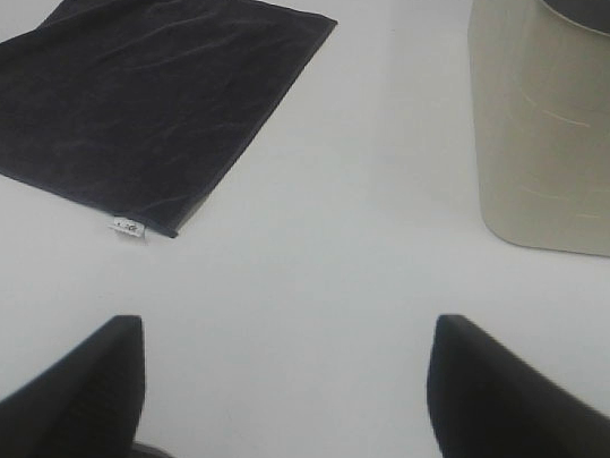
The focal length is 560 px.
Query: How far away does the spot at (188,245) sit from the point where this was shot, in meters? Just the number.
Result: 0.431
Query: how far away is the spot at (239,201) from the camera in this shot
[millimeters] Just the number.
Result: 460
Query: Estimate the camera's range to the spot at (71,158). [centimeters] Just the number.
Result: 49.0
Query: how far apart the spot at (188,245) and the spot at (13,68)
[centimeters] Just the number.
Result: 30.9
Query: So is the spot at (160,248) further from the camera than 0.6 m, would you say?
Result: no
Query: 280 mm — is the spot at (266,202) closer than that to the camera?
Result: no
